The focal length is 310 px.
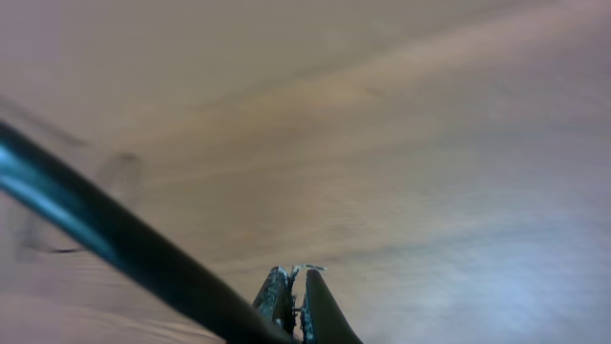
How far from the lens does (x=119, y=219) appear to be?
4.8 cm

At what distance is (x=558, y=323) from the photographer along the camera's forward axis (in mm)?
215

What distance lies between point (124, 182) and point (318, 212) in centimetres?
46.2

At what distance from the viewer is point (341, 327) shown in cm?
6.1

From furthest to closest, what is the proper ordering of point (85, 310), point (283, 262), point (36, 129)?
point (36, 129) → point (85, 310) → point (283, 262)

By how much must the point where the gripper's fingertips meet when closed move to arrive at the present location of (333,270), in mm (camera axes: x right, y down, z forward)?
(32, 68, 222)

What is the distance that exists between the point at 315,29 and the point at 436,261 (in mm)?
327

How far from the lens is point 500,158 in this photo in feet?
0.937

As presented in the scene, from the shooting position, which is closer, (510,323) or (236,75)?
(510,323)

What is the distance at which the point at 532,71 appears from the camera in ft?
1.011

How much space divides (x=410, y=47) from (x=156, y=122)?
541 mm

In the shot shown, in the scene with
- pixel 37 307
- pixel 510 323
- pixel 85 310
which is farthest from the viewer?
pixel 37 307

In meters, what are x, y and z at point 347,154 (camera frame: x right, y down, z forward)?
(0.054, -0.020, 0.377)

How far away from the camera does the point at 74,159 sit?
0.825 meters

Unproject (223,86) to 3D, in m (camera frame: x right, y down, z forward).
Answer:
(-0.140, -0.150, 0.551)

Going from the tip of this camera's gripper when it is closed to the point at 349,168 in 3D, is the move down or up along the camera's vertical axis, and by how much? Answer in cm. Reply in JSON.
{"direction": "up", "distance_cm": 3.7}

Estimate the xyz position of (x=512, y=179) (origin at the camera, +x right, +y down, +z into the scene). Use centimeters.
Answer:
(18.6, 0.8, 27.3)

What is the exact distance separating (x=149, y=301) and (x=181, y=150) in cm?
26.2

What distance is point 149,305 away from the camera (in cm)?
42.7

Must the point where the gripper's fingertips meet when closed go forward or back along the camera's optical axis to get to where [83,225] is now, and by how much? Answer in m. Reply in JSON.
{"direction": "back", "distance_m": 0.049}

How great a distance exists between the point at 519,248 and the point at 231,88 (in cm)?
47.6

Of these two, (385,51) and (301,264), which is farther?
(385,51)

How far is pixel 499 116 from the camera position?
0.997 ft

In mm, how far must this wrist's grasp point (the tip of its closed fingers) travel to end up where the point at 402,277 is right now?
216

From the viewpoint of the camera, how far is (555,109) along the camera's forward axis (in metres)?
0.281

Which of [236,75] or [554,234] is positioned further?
[236,75]

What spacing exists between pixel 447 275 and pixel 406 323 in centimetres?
5.4
